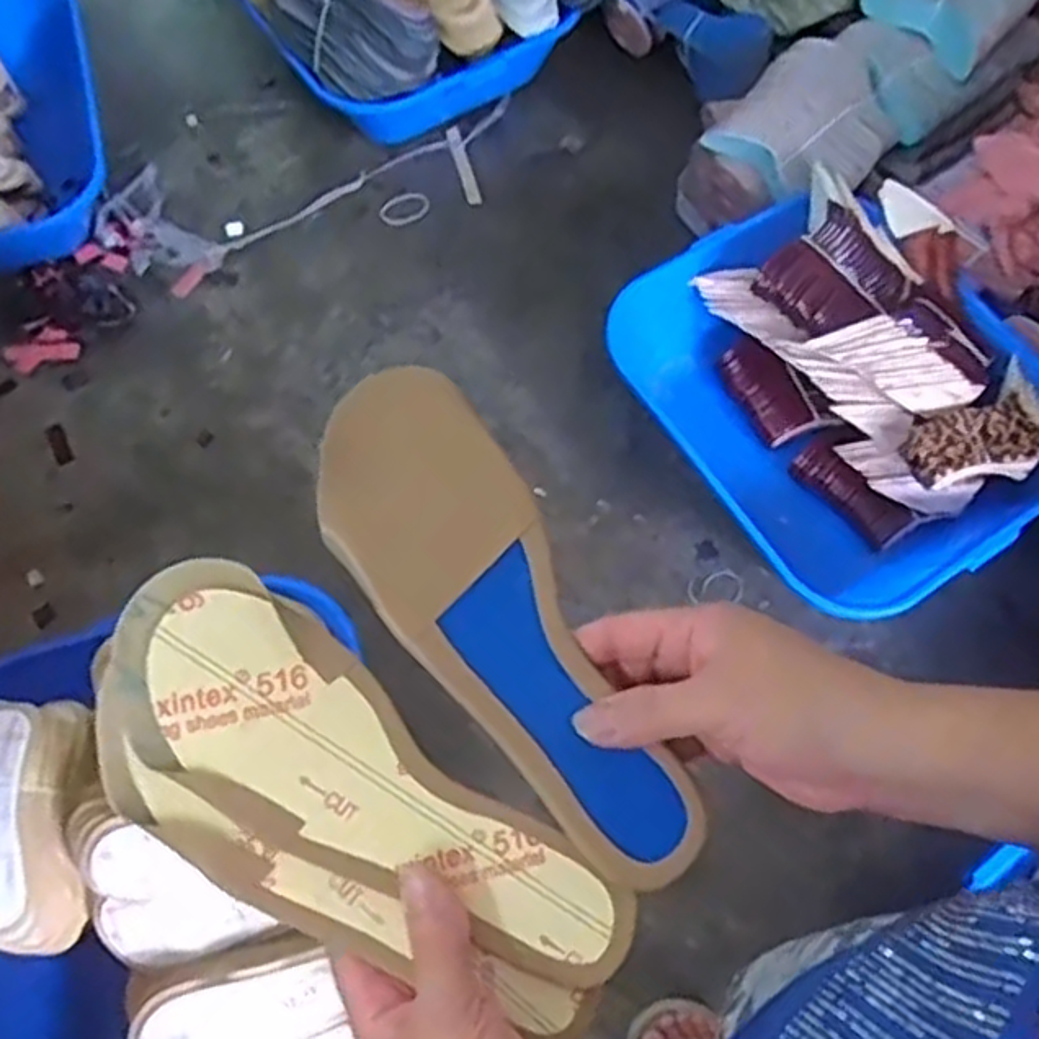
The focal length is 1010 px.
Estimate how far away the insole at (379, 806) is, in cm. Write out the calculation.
Opposite edges: (122, 611), (608, 981)
Actual size ≈ 23.7 cm
Apparent size = √((608 − 122)² + (981 − 611)²) = 611 px
Distance = focal length × actual size ÷ apparent size = 1010 × 23.7 ÷ 611 = 39.2 cm
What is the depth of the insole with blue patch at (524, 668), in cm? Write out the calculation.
Opposite edges: (341, 397), (689, 868)
Actual size ≈ 23.5 cm
Apparent size = √((689 − 341)² + (868 − 397)²) = 586 px
Distance = focal length × actual size ÷ apparent size = 1010 × 23.5 ÷ 586 = 40.5 cm
